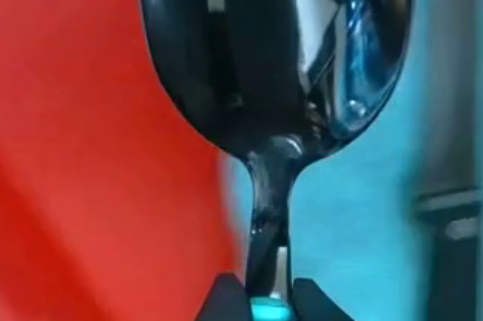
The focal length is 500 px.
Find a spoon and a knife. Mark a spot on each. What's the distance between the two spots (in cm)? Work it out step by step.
Spoon: pixel (278, 13), depth ≈ 9.0 cm
Knife: pixel (449, 198), depth ≈ 15.7 cm
Gap across the image ≈ 6.7 cm
Depth gap = 15.7 - 9.0 = 6.7 cm
Distance = √(gap across the image² + depth gap²) = √(6.7² + 6.7²) = 9.5 cm
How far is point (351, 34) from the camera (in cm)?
9.3
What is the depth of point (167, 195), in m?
0.153
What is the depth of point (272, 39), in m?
0.092
